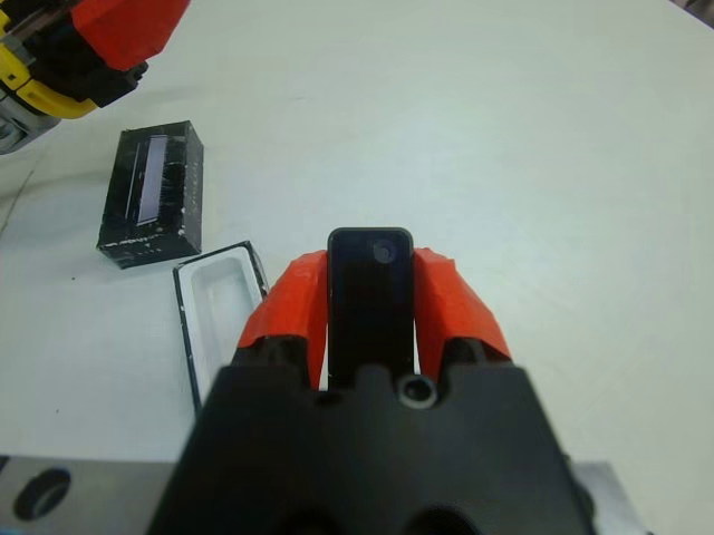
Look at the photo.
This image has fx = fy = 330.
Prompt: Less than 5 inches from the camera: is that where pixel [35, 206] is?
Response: no

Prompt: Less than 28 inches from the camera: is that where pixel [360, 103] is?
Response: yes

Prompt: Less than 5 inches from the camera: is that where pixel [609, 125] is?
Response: no

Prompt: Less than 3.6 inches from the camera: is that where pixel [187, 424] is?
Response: no

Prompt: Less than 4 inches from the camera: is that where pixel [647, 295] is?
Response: no

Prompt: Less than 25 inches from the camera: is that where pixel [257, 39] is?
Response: yes

